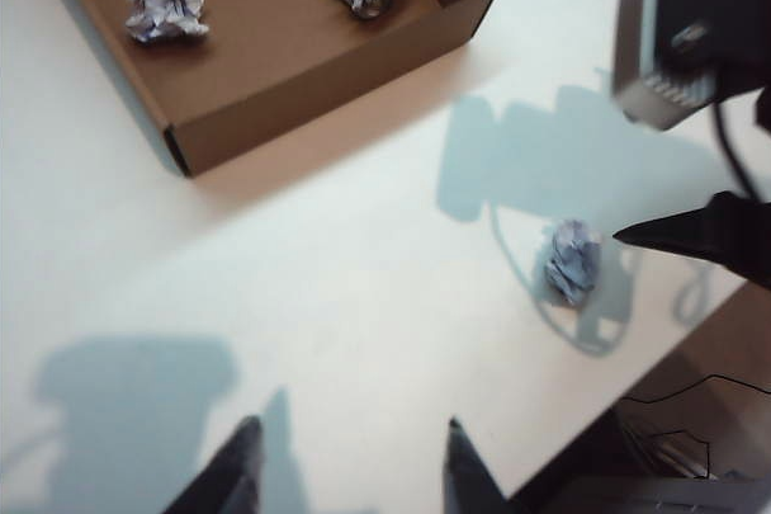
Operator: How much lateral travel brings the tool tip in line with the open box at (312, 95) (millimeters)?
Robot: 47 left
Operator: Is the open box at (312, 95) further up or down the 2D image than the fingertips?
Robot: up
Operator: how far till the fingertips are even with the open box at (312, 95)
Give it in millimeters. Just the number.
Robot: 245
